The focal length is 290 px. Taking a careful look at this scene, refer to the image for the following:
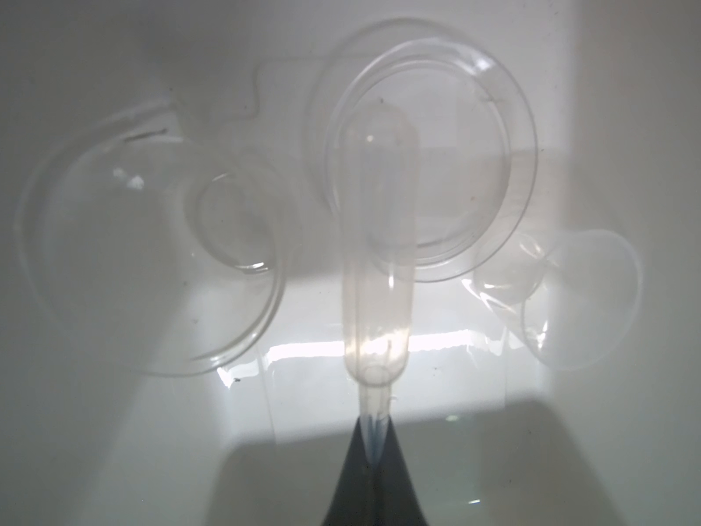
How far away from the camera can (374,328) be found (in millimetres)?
156

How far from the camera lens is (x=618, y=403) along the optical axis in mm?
123

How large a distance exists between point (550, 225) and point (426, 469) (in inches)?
6.07

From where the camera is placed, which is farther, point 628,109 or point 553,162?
point 553,162

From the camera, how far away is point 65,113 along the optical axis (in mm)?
131

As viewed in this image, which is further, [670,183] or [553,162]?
[553,162]

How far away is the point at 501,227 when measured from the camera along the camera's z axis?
146 millimetres

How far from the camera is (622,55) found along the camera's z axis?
10.6 cm

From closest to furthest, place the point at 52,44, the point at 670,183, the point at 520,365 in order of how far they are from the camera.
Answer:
the point at 670,183 < the point at 52,44 < the point at 520,365

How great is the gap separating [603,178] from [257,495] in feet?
0.787

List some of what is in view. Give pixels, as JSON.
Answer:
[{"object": "slim clear tube", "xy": [379, 254]}, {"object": "clear flask", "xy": [152, 254]}, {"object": "round clear beaker", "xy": [425, 154]}, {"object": "smaller clear vessel", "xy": [579, 292]}]

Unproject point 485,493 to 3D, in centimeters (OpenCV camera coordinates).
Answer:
(8.7, 13.9, 18.3)

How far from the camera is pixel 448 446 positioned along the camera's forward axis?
17.8cm

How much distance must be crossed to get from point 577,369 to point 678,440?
46 millimetres

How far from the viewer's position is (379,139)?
0.134 metres

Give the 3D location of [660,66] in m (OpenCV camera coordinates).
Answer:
(0.108, -0.064, 0.094)

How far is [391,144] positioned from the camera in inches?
5.31

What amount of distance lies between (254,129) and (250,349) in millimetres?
100
